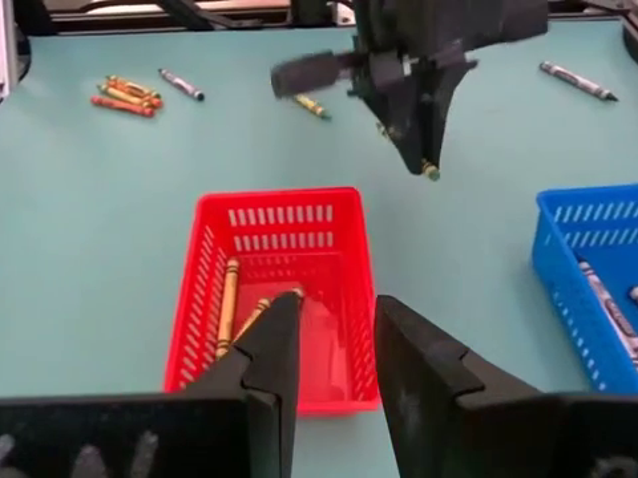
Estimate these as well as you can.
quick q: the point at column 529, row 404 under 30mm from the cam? no
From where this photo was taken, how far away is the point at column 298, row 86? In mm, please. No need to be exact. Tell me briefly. Approximately 262mm.
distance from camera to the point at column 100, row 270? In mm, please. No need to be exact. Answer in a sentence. The depth is 335mm.
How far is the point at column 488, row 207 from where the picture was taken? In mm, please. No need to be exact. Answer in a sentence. It's roughly 368mm from the lens.
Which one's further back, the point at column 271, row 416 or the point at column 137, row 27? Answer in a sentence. The point at column 137, row 27 is further.
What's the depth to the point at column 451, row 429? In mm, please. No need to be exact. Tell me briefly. Somewhere near 64mm.
